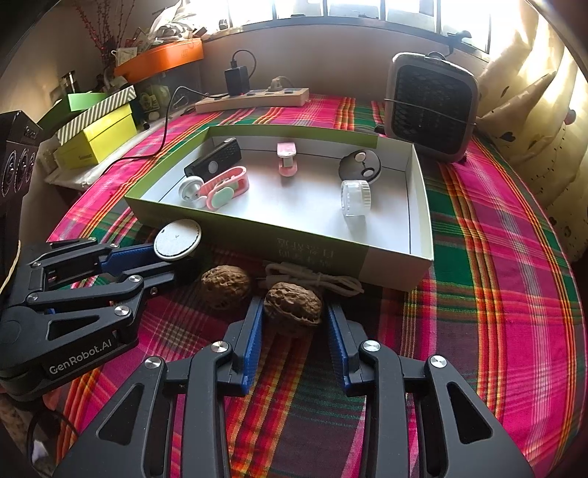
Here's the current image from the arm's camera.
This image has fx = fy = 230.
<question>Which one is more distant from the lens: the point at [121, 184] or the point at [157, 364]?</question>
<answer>point at [121, 184]</answer>
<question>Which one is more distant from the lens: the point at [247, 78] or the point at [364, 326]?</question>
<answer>point at [247, 78]</answer>
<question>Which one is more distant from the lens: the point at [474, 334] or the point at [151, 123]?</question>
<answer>point at [151, 123]</answer>
